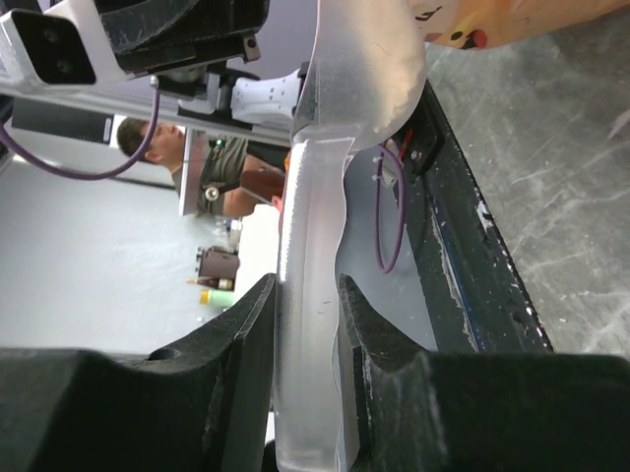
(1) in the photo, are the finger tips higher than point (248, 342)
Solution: yes
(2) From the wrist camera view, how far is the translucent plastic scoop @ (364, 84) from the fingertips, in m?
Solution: 0.079 m
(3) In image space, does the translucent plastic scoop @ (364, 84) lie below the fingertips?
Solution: no
